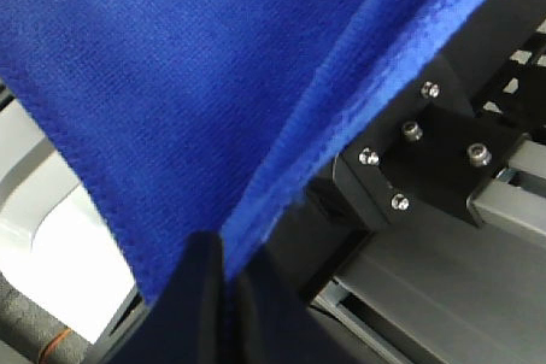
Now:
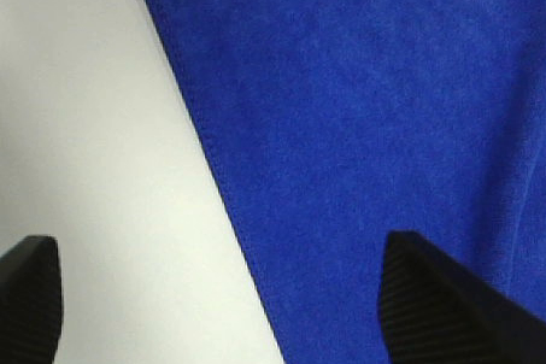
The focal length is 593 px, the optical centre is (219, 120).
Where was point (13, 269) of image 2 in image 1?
on the gripper
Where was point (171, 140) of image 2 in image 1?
out of view
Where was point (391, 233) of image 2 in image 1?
on the gripper
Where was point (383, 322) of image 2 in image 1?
on the gripper
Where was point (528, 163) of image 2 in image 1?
out of view
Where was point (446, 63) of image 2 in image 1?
out of view
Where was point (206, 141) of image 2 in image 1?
out of view
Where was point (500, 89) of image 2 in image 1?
out of view
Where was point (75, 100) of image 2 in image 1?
out of view
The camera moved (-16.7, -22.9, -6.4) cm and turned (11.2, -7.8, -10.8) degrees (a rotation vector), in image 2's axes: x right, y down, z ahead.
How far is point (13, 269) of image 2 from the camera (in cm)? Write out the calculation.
Match in image 1: it moves with the camera, so can't triangulate
Depth by eye: about 10.0 cm
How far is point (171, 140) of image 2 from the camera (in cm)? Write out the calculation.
Match in image 1: out of view, so can't triangulate
Depth by eye: about 24.8 cm
